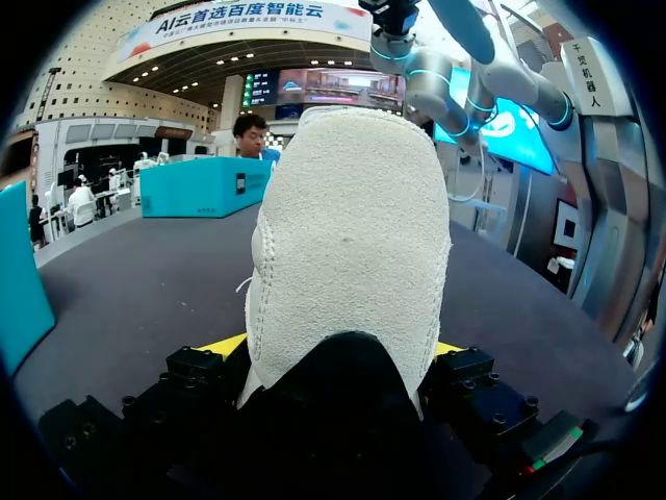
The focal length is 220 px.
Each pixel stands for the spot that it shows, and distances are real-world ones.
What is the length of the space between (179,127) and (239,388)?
7.695 metres

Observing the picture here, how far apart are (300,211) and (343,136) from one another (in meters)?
0.028

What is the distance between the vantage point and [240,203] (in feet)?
1.752

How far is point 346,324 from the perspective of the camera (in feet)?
0.197

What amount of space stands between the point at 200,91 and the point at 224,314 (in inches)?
310.11

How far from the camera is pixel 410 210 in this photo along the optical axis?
0.063 meters

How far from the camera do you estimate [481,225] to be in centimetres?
266.4

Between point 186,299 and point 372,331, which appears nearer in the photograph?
point 372,331

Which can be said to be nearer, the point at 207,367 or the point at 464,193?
the point at 207,367

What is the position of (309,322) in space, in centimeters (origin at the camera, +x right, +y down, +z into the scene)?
(-0.6, 1.9, 6.1)

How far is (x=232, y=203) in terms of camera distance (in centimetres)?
48.8

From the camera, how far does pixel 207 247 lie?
283mm

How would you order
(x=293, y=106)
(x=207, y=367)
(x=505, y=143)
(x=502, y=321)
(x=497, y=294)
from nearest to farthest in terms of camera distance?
1. (x=207, y=367)
2. (x=502, y=321)
3. (x=497, y=294)
4. (x=505, y=143)
5. (x=293, y=106)

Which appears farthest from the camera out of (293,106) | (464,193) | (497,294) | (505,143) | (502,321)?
(293,106)

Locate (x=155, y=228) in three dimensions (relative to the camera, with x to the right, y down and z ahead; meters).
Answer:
(-0.375, -0.056, 0.357)

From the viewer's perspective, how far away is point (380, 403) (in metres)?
0.048

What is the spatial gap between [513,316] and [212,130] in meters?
8.001

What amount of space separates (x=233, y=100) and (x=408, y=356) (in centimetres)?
697.5

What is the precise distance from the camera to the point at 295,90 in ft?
15.274

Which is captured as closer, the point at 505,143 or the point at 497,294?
the point at 497,294

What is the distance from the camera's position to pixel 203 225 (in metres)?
0.390

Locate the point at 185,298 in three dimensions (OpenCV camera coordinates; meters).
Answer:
(-0.131, 0.039, 0.165)
